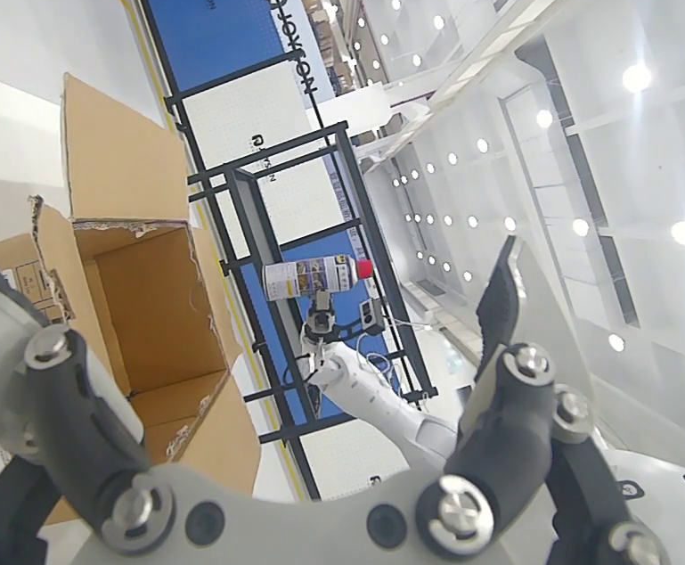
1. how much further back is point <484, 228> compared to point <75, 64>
about 472 centimeters
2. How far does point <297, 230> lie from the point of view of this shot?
about 338 centimeters
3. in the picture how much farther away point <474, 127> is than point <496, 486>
about 598 centimeters
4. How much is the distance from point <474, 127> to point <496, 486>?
about 665 centimeters
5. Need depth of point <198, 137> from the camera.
about 318 centimeters
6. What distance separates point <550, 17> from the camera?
about 450 centimeters
